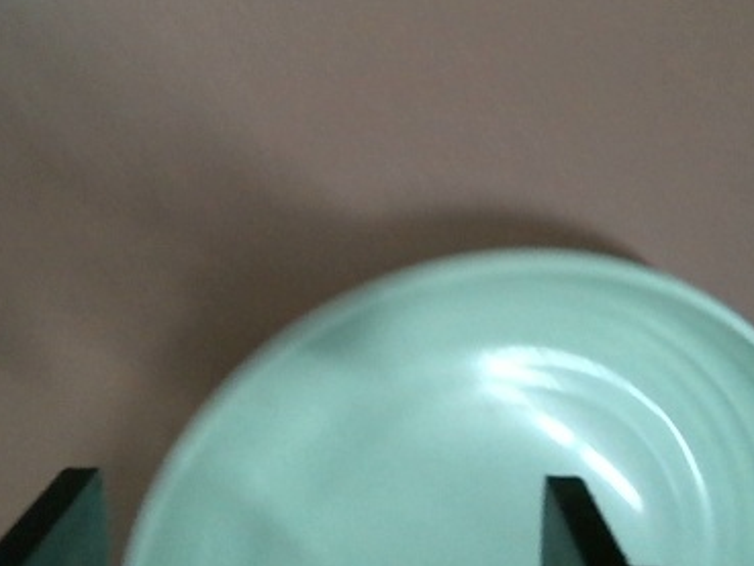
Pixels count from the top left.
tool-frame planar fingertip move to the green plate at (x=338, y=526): 0 mm right and 28 mm down
